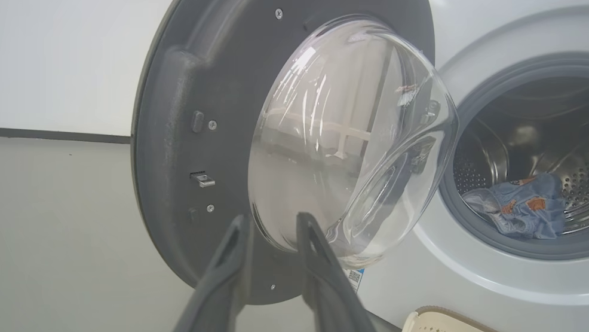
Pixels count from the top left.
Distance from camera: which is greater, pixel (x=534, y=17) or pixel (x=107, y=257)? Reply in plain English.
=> Of pixel (x=534, y=17) and pixel (x=107, y=257), the more remote from the camera is pixel (x=107, y=257).
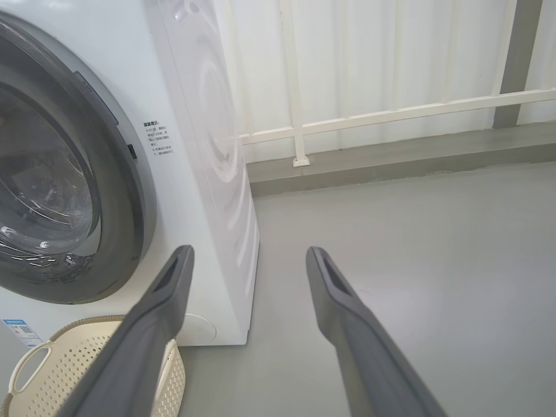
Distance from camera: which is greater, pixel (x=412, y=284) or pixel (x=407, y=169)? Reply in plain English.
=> Of pixel (x=412, y=284) and pixel (x=407, y=169), the more remote from the camera is pixel (x=407, y=169).
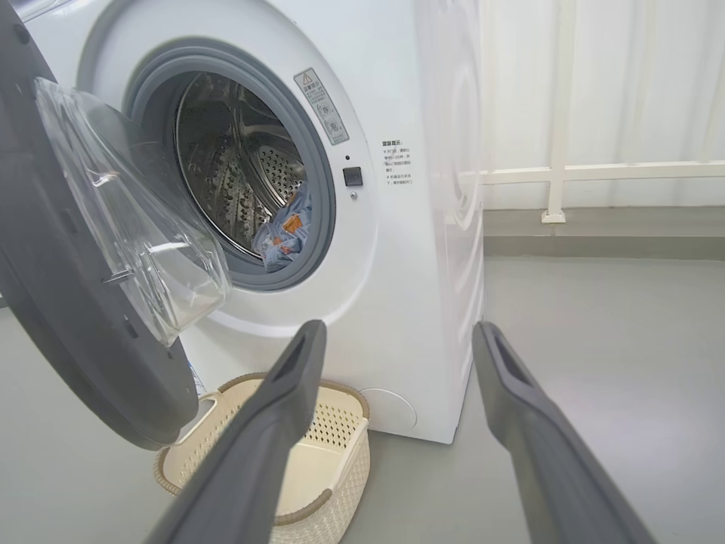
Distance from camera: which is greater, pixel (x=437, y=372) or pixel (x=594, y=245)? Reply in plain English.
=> Of pixel (x=437, y=372) and pixel (x=594, y=245), the more remote from the camera is pixel (x=594, y=245).
